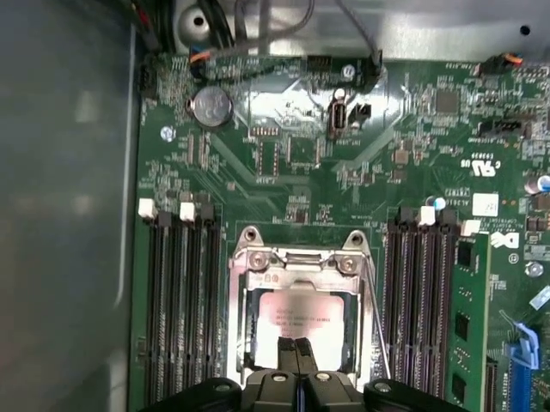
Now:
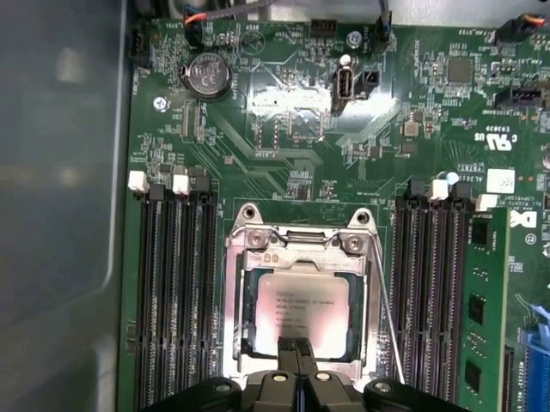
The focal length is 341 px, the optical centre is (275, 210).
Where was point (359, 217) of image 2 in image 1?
[353, 239]
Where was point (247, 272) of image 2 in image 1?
[249, 291]
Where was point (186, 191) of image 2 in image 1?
[192, 218]
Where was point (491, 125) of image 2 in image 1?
[476, 152]
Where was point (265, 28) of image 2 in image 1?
[265, 63]
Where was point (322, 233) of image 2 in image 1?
[319, 255]
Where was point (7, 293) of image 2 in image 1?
[34, 320]
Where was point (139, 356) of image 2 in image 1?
[149, 369]
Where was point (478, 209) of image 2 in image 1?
[463, 233]
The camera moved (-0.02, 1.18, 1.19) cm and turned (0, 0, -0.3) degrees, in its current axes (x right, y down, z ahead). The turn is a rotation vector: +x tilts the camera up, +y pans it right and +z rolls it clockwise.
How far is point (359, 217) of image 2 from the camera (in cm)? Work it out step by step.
Same point in image 1: (353, 239)
Lens distortion: small
With the camera's turn undone = (353, 239) rotated by (0, 0, 0.3) degrees = (353, 239)
Disparity in y = 239 − 217 = 22 px
Pixels from centre = 239 − 210 = 29 px
Depth = (focal length × move down − pixels from centre × move ahead) ÷ disparity = (341 × 1.18 − 29 × 1.19) ÷ 22 = (402.38 − 34.51) ÷ 22 = 367.87 ÷ 22 = 16.7 cm
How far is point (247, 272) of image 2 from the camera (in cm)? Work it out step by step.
Same point in image 1: (249, 291)
Lens distortion: small
With the camera's turn undone = (249, 291) rotated by (0, 0, 0.3) degrees = (249, 291)
Disparity in y = 291 − 272 = 19 px
Pixels from centre = 291 − 210 = 81 px
Depth = (focal length × move down − pixels from centre × move ahead) ÷ disparity = (341 × 1.18 − 81 × 1.19) ÷ 19 = (402.38 − 96.39) ÷ 19 = 305.99 ÷ 19 = 16.1 cm
